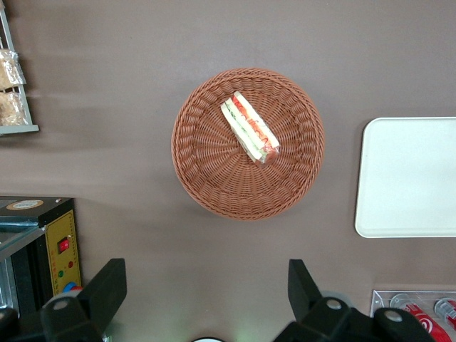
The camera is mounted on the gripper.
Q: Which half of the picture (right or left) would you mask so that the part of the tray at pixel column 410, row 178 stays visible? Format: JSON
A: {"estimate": "left"}
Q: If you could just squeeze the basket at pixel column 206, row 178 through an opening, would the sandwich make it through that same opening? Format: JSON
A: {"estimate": "yes"}
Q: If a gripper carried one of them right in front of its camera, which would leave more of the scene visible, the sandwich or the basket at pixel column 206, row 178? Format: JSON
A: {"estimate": "the sandwich"}
